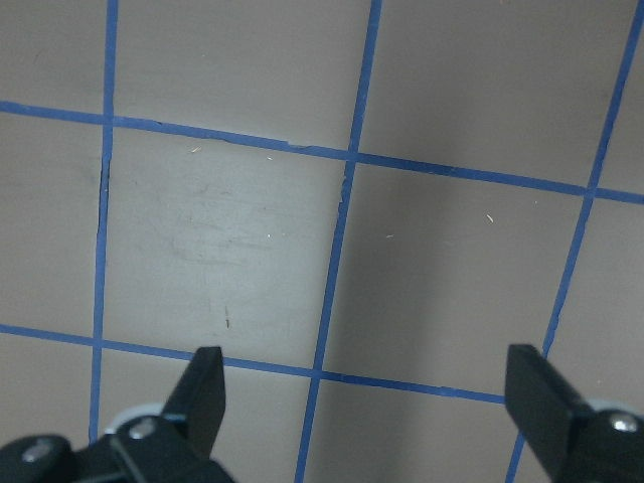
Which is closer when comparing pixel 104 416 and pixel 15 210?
pixel 15 210

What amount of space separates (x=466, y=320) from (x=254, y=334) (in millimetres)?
227

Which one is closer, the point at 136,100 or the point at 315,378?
the point at 136,100

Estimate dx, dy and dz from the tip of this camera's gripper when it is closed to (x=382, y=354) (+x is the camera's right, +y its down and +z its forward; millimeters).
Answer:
(45, 85, 350)

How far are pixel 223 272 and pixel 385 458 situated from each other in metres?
0.282

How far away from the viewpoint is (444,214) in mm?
474

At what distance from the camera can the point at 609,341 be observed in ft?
1.652

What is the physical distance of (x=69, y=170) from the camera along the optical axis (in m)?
0.468

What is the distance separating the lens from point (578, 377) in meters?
0.513

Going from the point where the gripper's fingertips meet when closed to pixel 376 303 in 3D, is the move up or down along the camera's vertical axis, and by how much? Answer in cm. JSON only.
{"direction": "down", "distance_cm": 2.8}

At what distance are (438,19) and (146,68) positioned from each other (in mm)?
277

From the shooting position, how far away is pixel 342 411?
20.69 inches

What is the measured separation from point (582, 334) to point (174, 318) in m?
0.436

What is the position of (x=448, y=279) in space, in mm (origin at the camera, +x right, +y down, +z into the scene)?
(122, 41, 489)

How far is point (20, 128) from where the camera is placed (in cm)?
45.9

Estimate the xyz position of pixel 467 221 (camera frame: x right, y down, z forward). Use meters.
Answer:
(0.138, -0.018, 0.475)

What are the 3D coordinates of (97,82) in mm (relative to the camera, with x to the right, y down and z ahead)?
(-223, -151, 449)

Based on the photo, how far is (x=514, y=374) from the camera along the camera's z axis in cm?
13.8

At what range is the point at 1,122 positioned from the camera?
0.458 meters

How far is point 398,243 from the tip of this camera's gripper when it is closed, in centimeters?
32.9

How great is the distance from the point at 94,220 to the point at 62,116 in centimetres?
10.5

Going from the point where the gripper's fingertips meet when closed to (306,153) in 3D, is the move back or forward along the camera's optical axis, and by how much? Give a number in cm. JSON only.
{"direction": "forward", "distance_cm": 30.3}

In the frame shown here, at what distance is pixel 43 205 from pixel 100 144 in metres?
0.089

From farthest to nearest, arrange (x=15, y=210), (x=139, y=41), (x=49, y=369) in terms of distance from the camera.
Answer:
(x=49, y=369) > (x=15, y=210) > (x=139, y=41)

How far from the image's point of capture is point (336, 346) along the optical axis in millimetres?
508

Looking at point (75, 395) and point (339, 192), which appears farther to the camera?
point (75, 395)

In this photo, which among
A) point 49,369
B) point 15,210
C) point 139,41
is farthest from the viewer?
point 49,369
